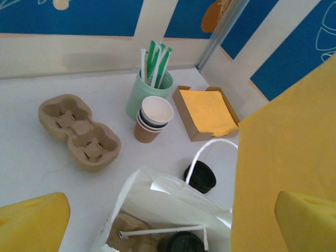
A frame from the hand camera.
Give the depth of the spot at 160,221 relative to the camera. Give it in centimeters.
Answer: Somewhere near 42.0 cm.
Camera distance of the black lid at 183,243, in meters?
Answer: Maybe 0.372 m.
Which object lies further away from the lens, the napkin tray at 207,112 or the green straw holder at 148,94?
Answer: The napkin tray is farther.
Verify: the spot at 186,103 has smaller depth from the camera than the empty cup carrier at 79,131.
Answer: no
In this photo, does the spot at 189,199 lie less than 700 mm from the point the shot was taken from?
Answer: yes
